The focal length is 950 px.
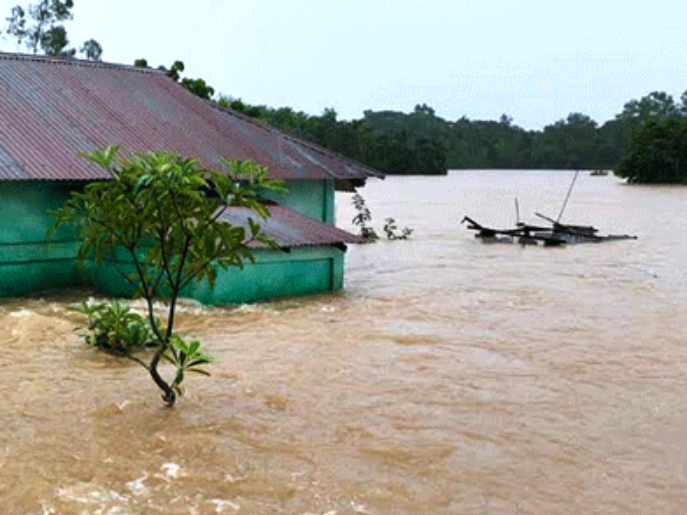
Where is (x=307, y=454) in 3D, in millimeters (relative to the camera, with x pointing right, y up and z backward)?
(-267, -1448, -6999)

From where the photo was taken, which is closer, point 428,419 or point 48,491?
point 48,491

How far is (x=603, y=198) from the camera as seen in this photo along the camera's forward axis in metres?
54.4

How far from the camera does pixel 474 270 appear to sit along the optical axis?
835 inches

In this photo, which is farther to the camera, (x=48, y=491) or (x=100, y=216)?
(x=100, y=216)

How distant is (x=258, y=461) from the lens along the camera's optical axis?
6.74m

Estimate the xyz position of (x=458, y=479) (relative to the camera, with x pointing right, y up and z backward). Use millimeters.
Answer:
(785, -1531, -6688)

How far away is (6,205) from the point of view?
14040mm

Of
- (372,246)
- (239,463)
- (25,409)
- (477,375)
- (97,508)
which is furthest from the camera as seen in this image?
(372,246)

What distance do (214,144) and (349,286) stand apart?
3717 millimetres

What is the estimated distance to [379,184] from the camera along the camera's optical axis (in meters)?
74.9

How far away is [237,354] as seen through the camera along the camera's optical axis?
414 inches

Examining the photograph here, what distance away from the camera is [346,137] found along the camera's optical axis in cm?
7457

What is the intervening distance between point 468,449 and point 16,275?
9.07 metres

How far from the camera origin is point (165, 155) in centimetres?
720

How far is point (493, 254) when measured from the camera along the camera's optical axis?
2506cm

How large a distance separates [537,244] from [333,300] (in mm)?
14402

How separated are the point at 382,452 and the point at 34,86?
1233cm

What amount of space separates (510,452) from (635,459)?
35.4 inches

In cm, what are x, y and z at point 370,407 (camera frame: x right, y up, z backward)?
(24, -134, -858)

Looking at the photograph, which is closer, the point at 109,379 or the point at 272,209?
the point at 109,379

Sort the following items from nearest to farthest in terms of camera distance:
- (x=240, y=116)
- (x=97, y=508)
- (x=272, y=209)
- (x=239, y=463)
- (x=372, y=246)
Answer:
(x=97, y=508) < (x=239, y=463) < (x=272, y=209) < (x=240, y=116) < (x=372, y=246)

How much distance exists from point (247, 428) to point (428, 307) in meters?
7.91
